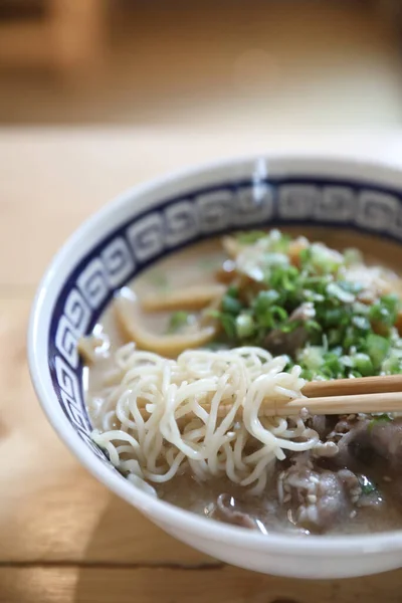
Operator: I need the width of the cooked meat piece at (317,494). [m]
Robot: 0.032 metres.
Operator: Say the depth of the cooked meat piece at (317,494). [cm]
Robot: 41.8 centimetres.
